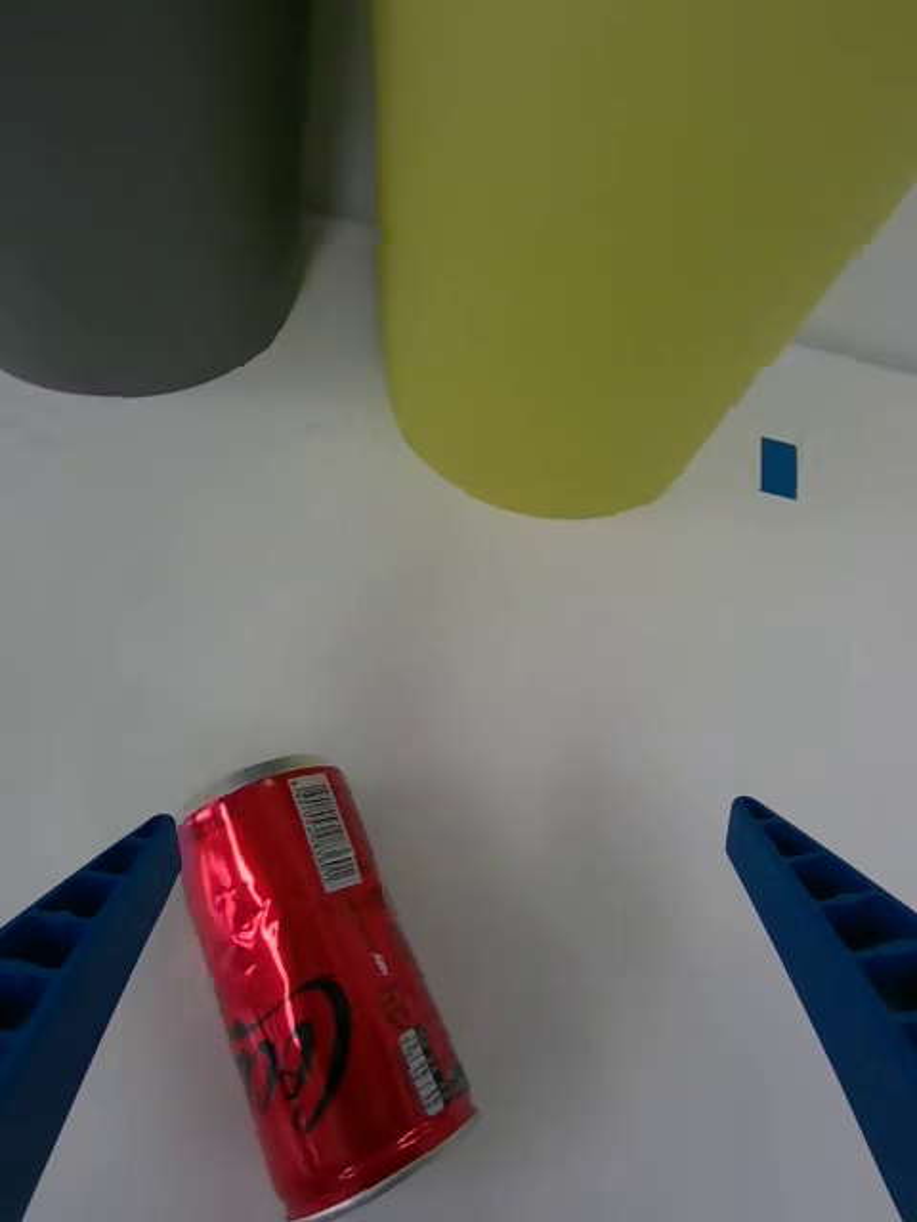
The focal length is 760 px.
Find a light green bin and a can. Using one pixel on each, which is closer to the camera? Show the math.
Light green bin: pixel (591, 228), depth ≈ 20.6 cm
Can: pixel (325, 984), depth ≈ 18.1 cm
Compare the depths: 18.1 < 20.6
Closer to the camera: can
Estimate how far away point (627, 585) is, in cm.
32.0
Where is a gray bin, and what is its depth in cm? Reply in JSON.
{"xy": [146, 172], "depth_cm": 24.1}
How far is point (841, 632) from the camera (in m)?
0.33
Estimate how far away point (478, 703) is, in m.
0.28
